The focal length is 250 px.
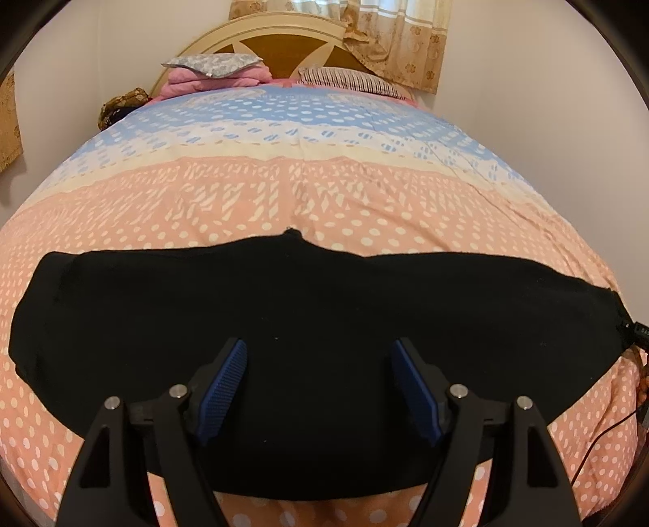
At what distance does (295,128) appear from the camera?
0.430 metres

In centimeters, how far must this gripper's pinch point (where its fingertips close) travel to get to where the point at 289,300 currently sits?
2.8

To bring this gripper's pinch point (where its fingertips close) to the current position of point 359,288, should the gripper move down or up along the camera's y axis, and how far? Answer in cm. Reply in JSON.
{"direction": "up", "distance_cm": 2.8}

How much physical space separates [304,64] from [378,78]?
0.478 m

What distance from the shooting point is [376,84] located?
3.536 feet

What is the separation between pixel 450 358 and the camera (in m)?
0.119

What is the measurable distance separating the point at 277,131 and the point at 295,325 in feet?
1.360

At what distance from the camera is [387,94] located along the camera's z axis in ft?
3.629

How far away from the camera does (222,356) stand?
0.313ft

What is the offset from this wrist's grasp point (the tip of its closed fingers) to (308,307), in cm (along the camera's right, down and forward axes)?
(-0.4, -1.8, 0.7)

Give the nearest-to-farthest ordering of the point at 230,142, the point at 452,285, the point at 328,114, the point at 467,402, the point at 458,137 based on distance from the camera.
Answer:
the point at 467,402
the point at 452,285
the point at 230,142
the point at 328,114
the point at 458,137

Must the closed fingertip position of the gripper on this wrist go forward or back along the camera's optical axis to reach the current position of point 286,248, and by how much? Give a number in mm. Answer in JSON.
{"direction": "forward", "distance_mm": 33}

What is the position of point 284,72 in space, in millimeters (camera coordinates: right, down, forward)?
(-209, -1312, 1184)

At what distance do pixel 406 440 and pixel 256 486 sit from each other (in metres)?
0.075

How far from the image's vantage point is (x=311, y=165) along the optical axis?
31.3cm

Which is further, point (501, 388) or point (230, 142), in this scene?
point (230, 142)

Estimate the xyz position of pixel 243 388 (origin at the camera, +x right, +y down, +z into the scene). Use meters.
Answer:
(-0.035, 0.053, 0.107)

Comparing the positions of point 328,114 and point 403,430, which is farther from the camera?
point 328,114

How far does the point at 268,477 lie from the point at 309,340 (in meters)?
0.074

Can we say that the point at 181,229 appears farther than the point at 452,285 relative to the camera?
Yes

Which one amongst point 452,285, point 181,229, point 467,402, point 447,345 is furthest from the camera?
point 181,229

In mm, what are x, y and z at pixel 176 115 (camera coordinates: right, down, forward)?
(-413, -477, 532)

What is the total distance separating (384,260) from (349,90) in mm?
1325

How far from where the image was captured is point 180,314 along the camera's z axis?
0.130 metres

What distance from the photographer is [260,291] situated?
0.144 metres

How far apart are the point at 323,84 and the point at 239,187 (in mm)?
1270

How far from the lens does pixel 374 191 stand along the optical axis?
26.1 centimetres
